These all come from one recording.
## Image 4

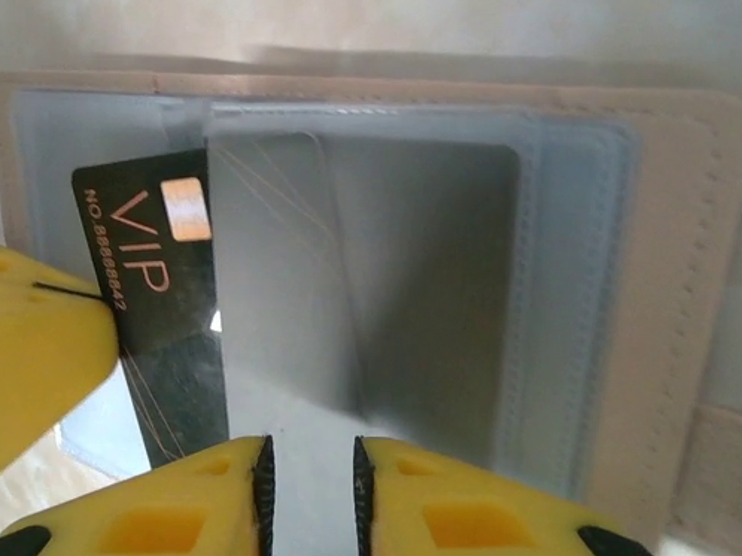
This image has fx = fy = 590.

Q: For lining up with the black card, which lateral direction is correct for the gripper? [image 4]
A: Left
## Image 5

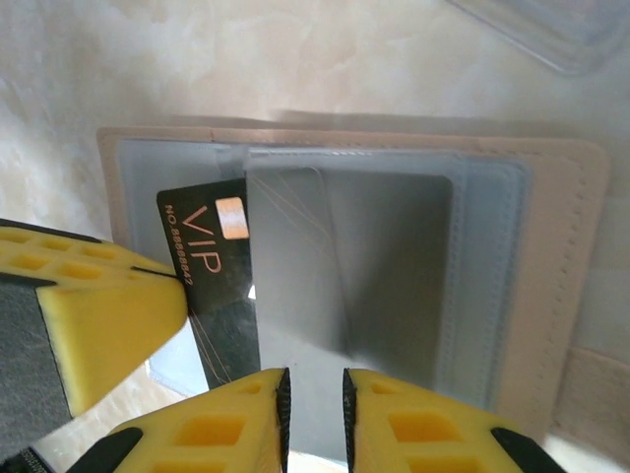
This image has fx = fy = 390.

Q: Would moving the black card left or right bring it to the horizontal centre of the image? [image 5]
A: Right
